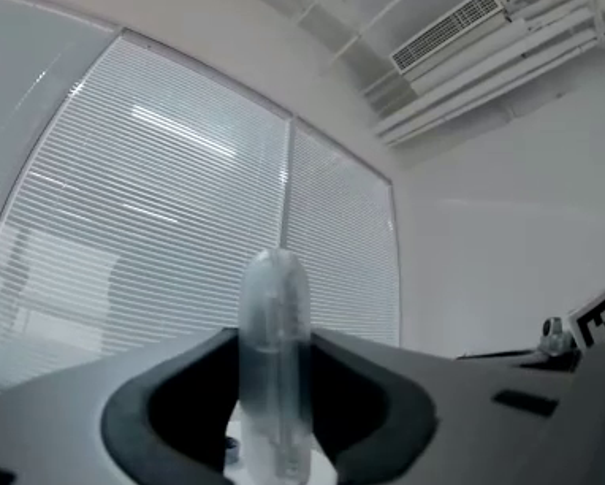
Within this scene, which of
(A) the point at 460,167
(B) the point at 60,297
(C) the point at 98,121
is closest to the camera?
(B) the point at 60,297

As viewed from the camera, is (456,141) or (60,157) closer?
(60,157)

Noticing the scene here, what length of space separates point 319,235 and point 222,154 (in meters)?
0.64

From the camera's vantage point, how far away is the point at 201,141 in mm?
893

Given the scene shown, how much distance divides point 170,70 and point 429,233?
211.0cm

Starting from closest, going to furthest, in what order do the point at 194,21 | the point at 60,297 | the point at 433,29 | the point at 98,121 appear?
the point at 60,297
the point at 98,121
the point at 194,21
the point at 433,29

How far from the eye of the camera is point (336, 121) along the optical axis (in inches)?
62.42

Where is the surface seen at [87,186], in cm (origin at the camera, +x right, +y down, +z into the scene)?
(-69.7, -17.4, 57.6)

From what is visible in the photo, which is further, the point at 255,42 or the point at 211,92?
the point at 255,42

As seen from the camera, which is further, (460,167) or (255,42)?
(460,167)

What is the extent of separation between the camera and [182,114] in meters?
0.84

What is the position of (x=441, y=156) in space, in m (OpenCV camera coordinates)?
(1.269, -0.743, 1.971)

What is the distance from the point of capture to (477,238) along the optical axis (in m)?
1.66

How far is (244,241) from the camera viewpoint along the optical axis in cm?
96.4

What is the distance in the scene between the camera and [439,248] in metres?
1.84

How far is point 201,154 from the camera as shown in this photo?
2.901ft

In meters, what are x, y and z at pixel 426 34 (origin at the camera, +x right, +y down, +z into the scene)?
(0.908, -1.363, 1.216)

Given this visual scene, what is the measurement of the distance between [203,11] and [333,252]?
164.4 cm

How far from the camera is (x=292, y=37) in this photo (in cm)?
147.7

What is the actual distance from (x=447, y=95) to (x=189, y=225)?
6.672ft

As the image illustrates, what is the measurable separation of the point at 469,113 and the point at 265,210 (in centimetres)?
212.3

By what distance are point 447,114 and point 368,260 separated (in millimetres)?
1362

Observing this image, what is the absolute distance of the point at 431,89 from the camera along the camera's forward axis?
157.3cm
